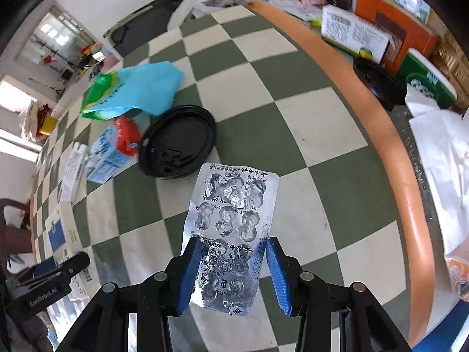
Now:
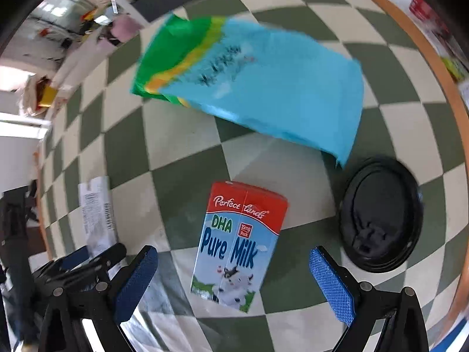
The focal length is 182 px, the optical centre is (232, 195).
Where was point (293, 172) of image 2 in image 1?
hidden
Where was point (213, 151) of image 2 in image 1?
hidden
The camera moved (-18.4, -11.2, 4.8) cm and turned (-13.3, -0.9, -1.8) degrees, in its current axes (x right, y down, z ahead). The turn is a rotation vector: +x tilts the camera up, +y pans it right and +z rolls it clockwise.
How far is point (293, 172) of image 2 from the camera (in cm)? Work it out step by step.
Match in image 1: hidden, so can't triangulate
Depth by eye ~ 13.6 cm
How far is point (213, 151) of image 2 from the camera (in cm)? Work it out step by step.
Match in image 1: hidden, so can't triangulate
Depth by eye ~ 15.1 cm
